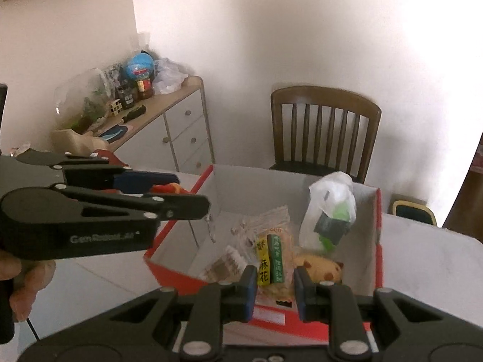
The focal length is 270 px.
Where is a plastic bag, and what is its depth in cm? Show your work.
Position in the image: (331, 214)
Endpoints: (308, 207), (355, 218)
Size in the image = √((355 - 308)² + (218 - 207)²) = 48 px
Actual size ≈ 6.6 cm
Depth = focal length × actual size / size in the image = 270 × 6.6 / 48 = 37.1 cm
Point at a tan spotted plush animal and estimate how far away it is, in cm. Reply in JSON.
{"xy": [321, 269], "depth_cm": 31.8}
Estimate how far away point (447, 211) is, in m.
1.213
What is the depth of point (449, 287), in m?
0.360
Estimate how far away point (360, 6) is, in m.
0.721
